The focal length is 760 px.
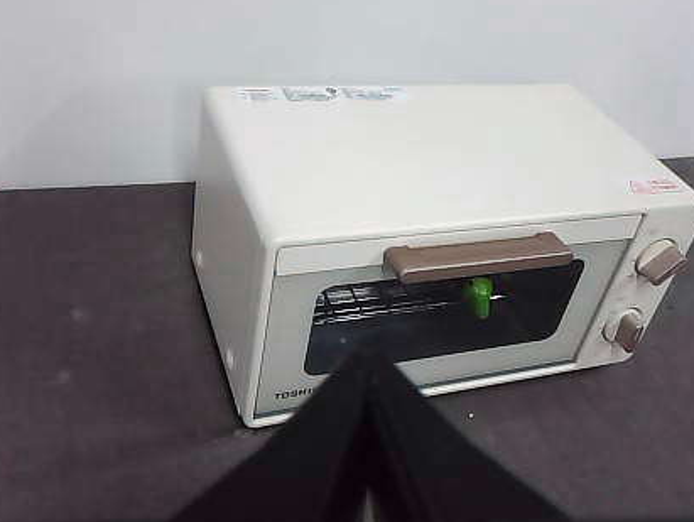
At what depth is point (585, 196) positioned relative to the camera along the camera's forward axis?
1.875 feet

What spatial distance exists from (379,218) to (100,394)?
0.916ft

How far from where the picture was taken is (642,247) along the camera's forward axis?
0.604 m

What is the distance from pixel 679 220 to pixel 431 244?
222 millimetres

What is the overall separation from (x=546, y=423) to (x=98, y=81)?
54.2cm

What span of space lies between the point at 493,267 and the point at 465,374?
15.1 centimetres

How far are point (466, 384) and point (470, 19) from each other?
1.450 feet

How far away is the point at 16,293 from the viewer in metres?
0.695

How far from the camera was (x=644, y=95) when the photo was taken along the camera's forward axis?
3.389ft

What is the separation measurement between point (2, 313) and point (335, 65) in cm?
42.5

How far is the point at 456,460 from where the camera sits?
0.301 feet

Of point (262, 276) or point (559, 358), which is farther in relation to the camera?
point (559, 358)

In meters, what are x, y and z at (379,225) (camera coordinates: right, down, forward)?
(0.021, -0.023, 0.500)

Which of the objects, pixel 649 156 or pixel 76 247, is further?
pixel 76 247

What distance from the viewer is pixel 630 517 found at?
23.81 inches

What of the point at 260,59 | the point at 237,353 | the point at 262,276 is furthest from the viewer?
the point at 260,59

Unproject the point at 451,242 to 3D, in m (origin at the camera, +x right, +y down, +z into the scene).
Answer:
(0.072, -0.013, 0.521)

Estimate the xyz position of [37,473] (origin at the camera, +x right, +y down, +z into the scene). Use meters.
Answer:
(-0.218, 0.150, 0.558)

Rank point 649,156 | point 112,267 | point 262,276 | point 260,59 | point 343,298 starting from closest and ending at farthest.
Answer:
point 262,276 < point 343,298 < point 649,156 < point 112,267 < point 260,59

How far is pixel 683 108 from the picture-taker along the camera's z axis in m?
1.074

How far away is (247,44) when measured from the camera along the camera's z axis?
800 mm

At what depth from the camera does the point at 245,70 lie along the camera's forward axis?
2.686ft

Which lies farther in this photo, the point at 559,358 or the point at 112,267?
the point at 112,267
